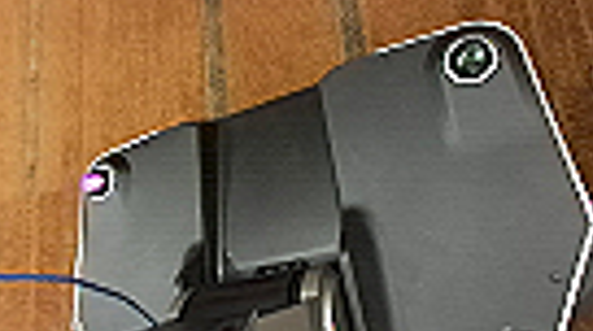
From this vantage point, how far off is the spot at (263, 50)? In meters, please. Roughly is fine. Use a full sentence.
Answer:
The spot at (263, 50) is at a depth of 0.85 meters.
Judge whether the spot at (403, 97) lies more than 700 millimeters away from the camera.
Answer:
No.
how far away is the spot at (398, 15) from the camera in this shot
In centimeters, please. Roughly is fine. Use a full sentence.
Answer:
The spot at (398, 15) has a depth from the camera of 72 centimeters.
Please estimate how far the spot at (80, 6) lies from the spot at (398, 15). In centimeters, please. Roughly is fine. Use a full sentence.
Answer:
Going straight from the spot at (80, 6) to the spot at (398, 15) covers 89 centimeters.
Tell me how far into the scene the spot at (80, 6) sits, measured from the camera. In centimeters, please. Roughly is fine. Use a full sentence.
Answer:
From the viewpoint of this photo, the spot at (80, 6) is 112 centimeters away.
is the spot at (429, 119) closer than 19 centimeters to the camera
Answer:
No.
